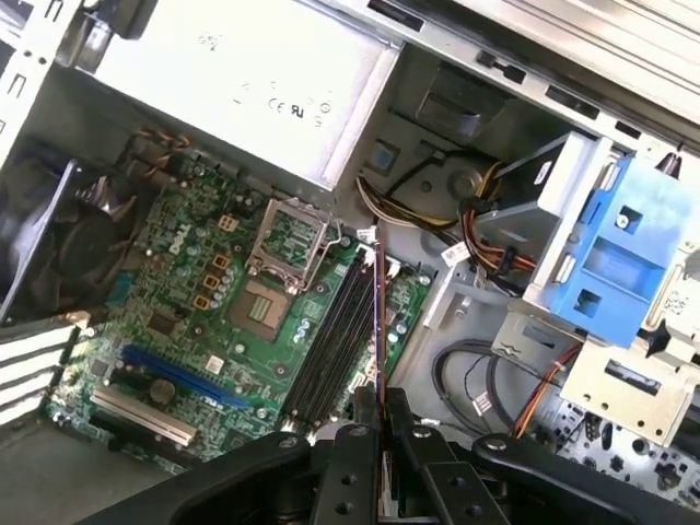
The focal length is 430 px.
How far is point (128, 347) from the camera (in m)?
0.346
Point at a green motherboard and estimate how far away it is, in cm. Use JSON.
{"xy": [226, 325], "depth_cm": 35.3}
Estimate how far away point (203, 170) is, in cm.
34.7
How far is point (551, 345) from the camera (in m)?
0.312
